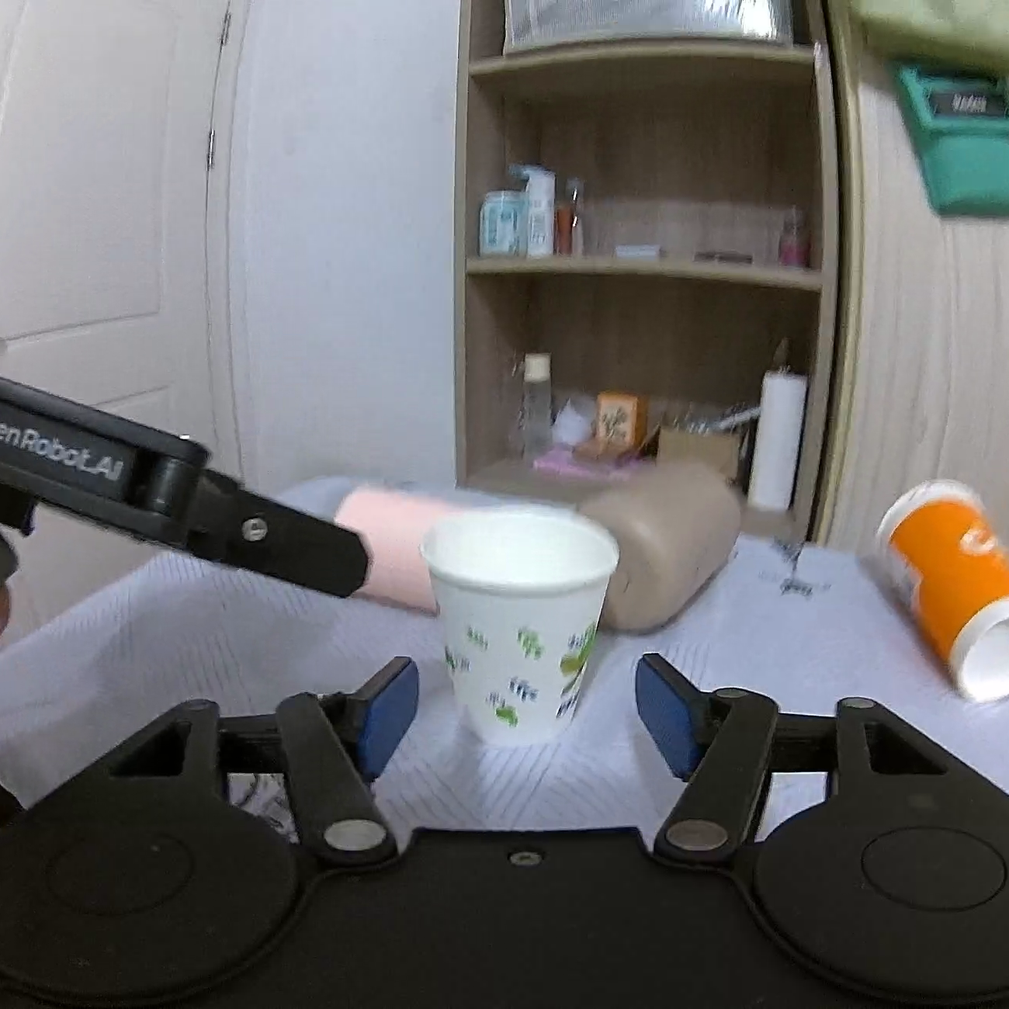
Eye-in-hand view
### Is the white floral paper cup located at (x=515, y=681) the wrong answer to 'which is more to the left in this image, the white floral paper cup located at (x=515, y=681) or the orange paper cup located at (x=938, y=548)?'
no

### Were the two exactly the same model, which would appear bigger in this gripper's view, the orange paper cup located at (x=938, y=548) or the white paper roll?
the orange paper cup

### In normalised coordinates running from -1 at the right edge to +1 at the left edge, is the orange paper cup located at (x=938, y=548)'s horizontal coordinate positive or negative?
negative

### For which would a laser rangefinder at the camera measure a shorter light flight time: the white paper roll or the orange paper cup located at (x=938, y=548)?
the orange paper cup

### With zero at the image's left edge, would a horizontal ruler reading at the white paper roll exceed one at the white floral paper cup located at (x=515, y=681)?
yes

